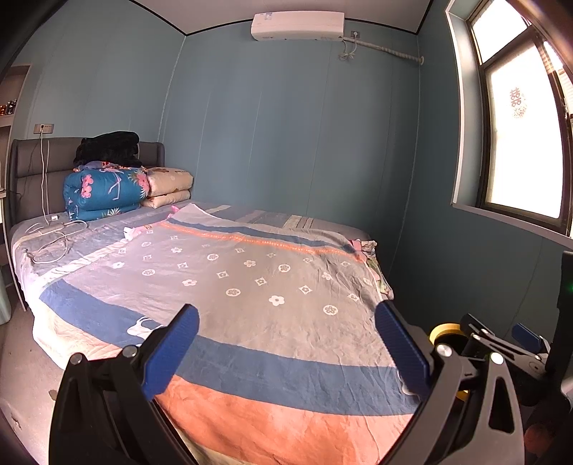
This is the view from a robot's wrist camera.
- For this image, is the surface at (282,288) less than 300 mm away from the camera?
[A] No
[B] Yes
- A
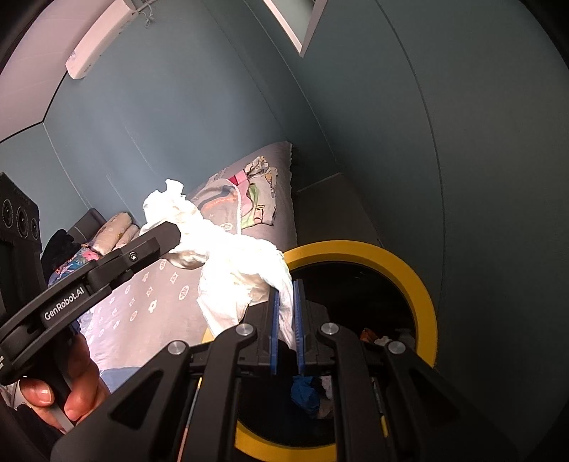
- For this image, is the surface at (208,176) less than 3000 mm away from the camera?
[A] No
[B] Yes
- B
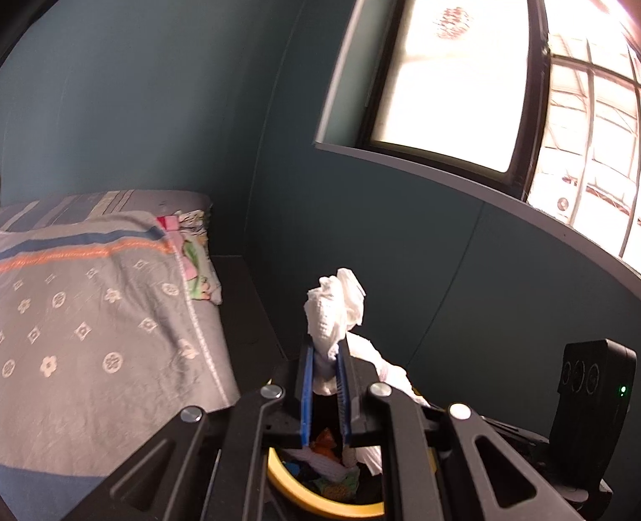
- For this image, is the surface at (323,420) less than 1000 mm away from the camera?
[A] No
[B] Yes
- B
